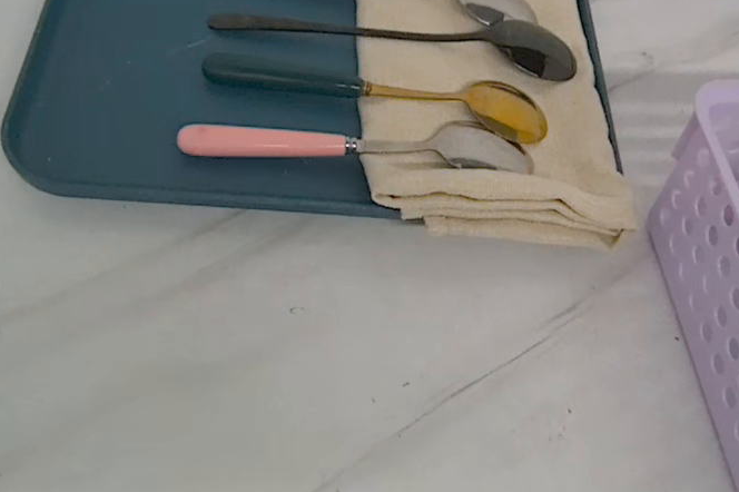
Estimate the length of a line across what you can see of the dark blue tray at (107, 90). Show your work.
Real size ≈ 17.0 cm
Opposite edges: (36, 32), (354, 53)
Size in pixels = √((354 − 36)² + (53 − 32)²) = 319 px
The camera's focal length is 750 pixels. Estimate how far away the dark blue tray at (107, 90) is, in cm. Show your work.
Depth = focal length × real size / size in pixels = 750 × 17.0 / 319 = 40.0 cm
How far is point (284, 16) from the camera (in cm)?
43.3
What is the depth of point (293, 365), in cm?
32.7
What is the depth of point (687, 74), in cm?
47.1
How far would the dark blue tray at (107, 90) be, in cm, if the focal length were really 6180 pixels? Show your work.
Depth = focal length × real size / size in pixels = 6180 × 17.0 / 319 = 329.3 cm
